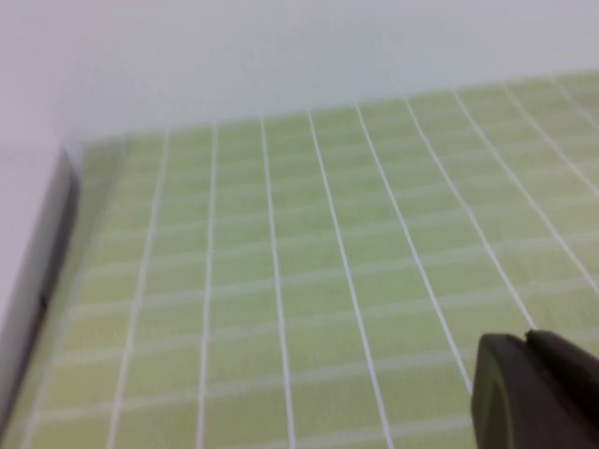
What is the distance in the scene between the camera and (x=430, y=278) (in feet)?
1.32

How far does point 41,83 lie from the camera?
1.974 ft

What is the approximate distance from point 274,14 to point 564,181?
32.1 cm

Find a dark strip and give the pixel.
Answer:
(60, 239)

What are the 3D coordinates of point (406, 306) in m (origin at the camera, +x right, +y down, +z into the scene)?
(0.071, 0.051, 0.382)

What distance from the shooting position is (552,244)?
0.42 meters

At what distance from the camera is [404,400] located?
12.68 inches

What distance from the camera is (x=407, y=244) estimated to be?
1.428 feet

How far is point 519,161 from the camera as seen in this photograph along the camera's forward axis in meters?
0.51

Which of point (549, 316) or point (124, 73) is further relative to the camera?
point (124, 73)

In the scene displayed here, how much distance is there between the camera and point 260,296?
407 mm

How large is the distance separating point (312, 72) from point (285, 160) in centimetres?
11.9

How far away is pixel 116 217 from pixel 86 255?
53 mm

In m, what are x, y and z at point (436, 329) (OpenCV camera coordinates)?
(0.086, 0.063, 0.362)

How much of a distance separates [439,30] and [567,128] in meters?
0.17

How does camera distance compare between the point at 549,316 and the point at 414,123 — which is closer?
the point at 549,316

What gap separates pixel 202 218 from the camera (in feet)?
1.63
